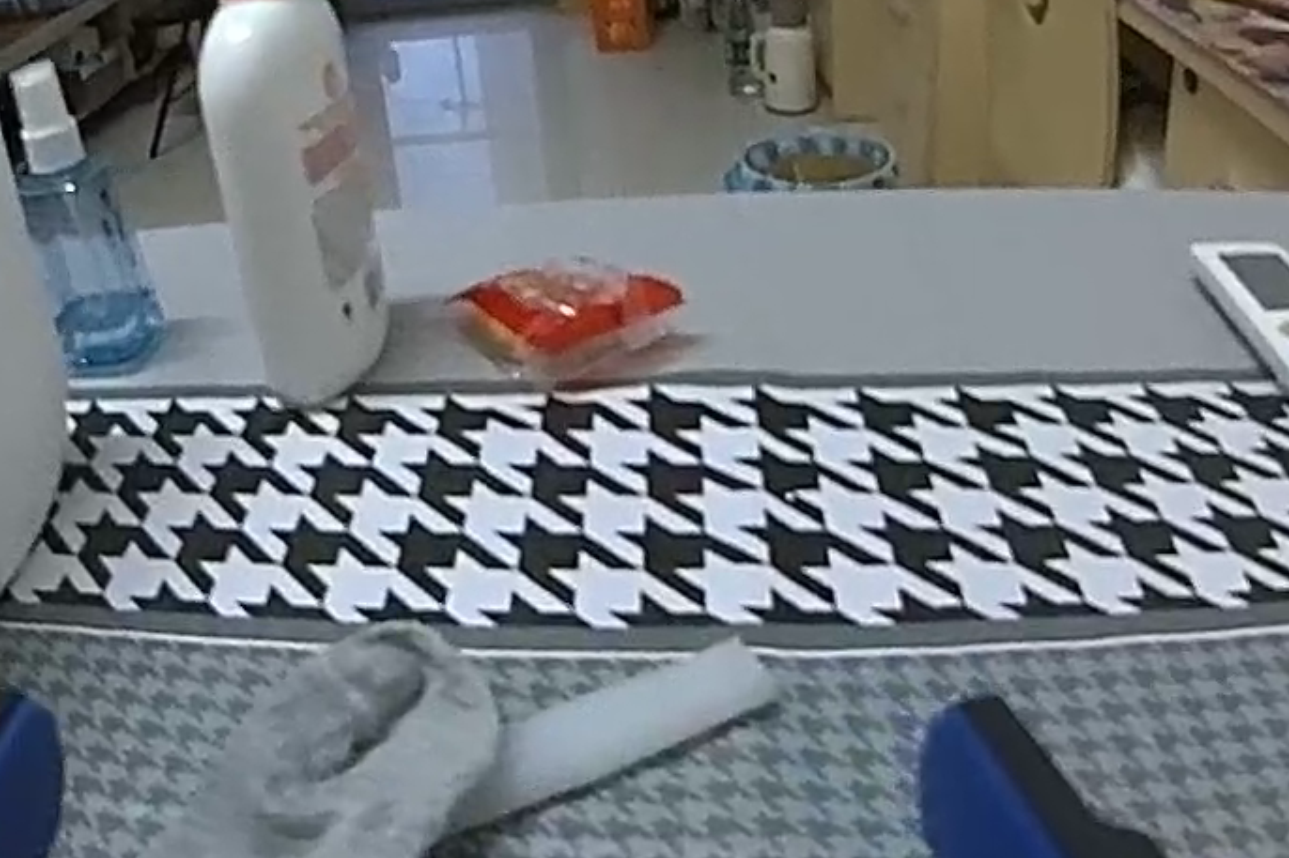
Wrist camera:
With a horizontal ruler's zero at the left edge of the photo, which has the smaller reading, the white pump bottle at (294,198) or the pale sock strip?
the white pump bottle
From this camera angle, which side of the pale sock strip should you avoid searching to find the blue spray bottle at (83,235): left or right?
right
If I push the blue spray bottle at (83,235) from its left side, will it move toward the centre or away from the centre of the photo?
toward the centre
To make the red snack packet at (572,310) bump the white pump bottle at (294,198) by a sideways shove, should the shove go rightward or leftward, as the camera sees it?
leftward
